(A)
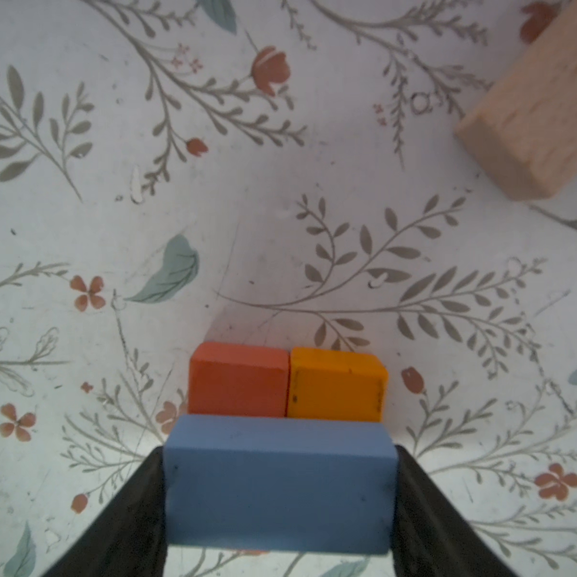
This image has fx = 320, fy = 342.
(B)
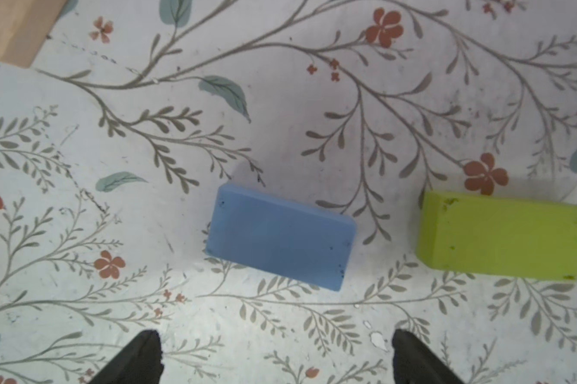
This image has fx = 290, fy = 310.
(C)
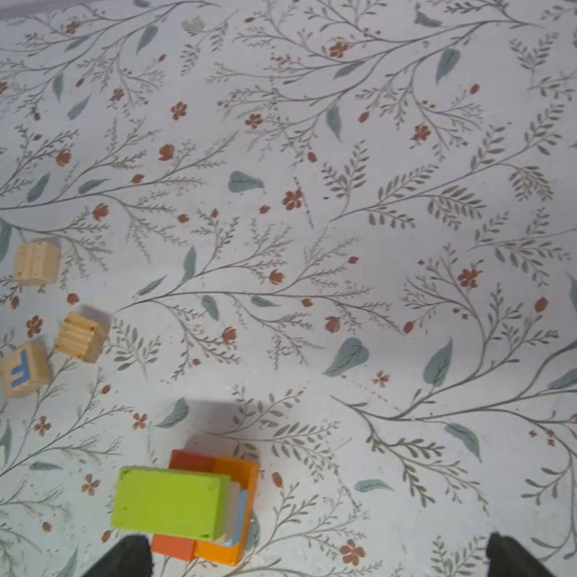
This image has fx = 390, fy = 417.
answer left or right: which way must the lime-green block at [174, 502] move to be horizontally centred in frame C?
right
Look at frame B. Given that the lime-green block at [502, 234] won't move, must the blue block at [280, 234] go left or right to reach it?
right
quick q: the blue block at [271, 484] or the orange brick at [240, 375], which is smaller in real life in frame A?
the orange brick
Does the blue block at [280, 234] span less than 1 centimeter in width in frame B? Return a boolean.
false
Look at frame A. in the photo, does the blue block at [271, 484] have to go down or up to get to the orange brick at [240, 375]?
up
